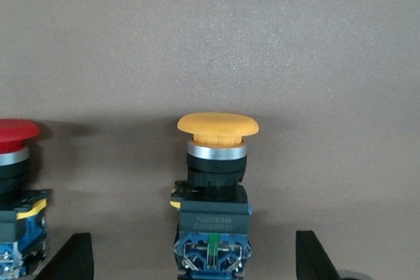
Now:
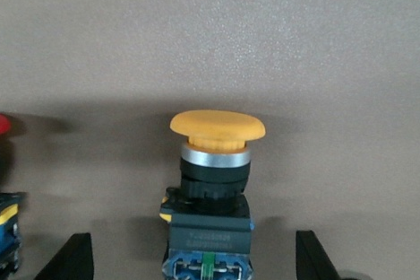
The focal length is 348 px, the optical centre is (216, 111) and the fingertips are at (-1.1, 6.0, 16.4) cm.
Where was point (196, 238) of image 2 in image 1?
[202, 222]
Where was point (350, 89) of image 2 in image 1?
[332, 91]
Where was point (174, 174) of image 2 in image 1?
[181, 169]
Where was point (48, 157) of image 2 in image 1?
[72, 158]
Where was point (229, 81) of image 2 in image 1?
[227, 87]
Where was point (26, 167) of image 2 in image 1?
[52, 167]
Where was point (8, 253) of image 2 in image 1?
[38, 242]
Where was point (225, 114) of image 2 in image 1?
[224, 115]
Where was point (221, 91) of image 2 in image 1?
[220, 96]
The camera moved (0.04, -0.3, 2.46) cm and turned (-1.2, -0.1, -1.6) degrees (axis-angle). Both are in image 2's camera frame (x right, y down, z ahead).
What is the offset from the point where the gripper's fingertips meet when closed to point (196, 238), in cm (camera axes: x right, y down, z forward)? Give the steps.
Same point in image 1: (202, 222)
Lens distortion: small
Without the rotation = (202, 222) rotated by (1.2, 0.1, 1.6) degrees = (200, 214)
Shift in y = 214 - 238 = -24 px
Pixels from centre = 214 - 111 = 103 px
Depth = (focal length * move down - pixels from centre * move ahead) / shift = (348 * (-0.3) - 103 * 2.46) / (-24) = (-104.4 - 253.38) / (-24) = -357.78 / (-24) = 14.9 cm
Right of the camera = (x - centre x) * depth / focal length = (196 - 216) * 14.9 / 348 = -0.9 cm
Down from the camera = (y - centre y) * depth / focal length = (238 - 111) * 14.9 / 348 = 5.4 cm
Offset = (right, down, depth) - fingertips = (-0.9, 5.4, 14.9) - (-1.1, 6.0, 16.4) = (0.2, -0.6, -1.5) cm
If I closed now, would that point be between the fingertips? yes
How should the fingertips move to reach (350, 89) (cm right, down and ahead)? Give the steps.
Same point in image 1: (332, 91)
Lens distortion: small
Without the rotation = (332, 91) rotated by (1.2, 0.1, 1.6) degrees = (333, 87)
Shift in x = 333 - 350 = -17 px
Pixels from centre = 333 - 216 = 117 px
Depth = (focal length * move right - pixels from centre * move ahead) / shift = (348 * 0.04 - 117 * 2.46) / (-17) = (13.92 - 287.82) / (-17) = -273.9 / (-17) = 16.1 cm
Right of the camera = (x - centre x) * depth / focal length = (350 - 216) * 16.1 / 348 = 6.2 cm
Down from the camera = (y - centre y) * depth / focal length = (89 - 111) * 16.1 / 348 = -1.0 cm
Offset = (right, down, depth) - fingertips = (6.2, -1.0, 16.1) - (-1.1, 6.0, 16.4) = (7.3, -7.0, -0.3) cm
If I closed now, would that point be between the fingertips? no
